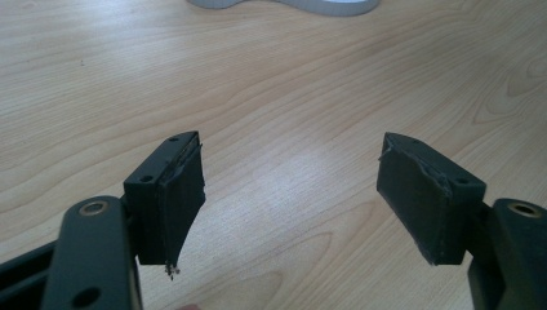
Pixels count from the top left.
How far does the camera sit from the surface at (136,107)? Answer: The depth is 0.200 meters.
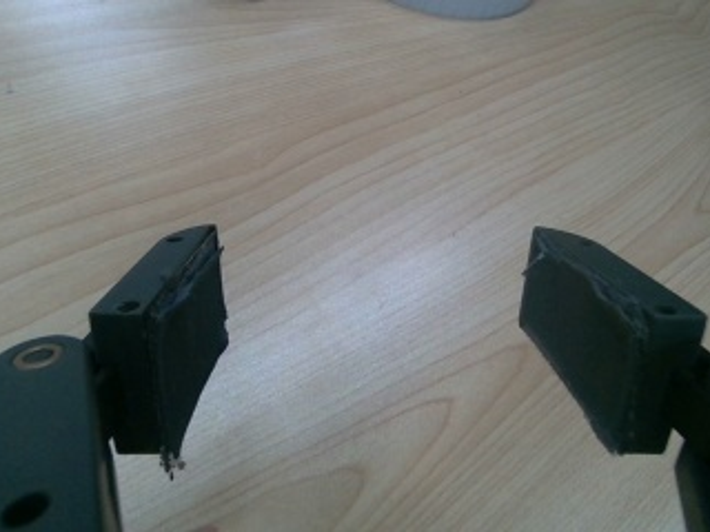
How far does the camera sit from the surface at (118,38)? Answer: The depth is 0.233 meters.
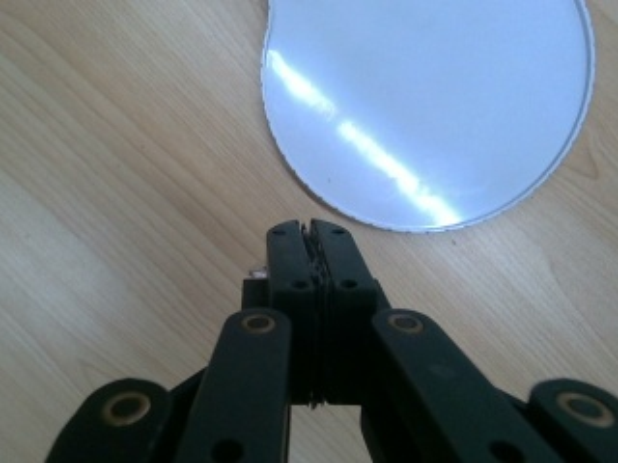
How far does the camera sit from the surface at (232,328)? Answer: The depth is 0.070 meters.
